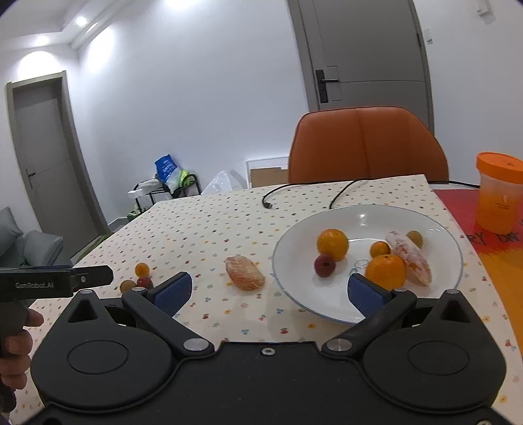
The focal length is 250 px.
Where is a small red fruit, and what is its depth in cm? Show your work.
Pixel: (324, 265)
Edge pixels: (315, 259), (332, 273)
Apparent span = sqrt((332 - 315)**2 + (273 - 259)**2) = 22 px
Actual span ~ 2.4 cm
Depth = focal length * actual span / apparent span = 250 * 2.4 / 22 = 27.3 cm
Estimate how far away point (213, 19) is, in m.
1.356
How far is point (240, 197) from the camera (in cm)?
54.9
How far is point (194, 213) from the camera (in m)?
0.521
